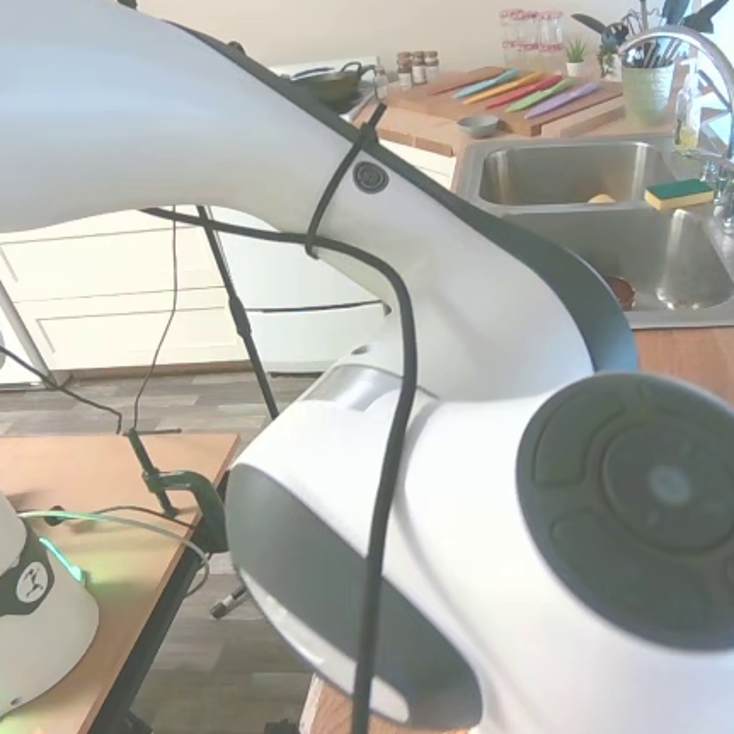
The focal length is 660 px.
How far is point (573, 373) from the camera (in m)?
0.238
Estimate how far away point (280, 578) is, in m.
0.182
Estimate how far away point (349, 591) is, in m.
0.175
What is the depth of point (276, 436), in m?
0.204
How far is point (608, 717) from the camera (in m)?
0.142
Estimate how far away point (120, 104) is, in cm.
23.8
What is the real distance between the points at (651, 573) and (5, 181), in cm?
24.4
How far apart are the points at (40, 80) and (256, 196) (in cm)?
8.9
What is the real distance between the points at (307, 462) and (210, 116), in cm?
14.7
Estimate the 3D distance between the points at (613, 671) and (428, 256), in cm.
17.3
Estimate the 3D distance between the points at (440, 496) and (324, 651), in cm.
6.6
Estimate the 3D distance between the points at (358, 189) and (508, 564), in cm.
17.3
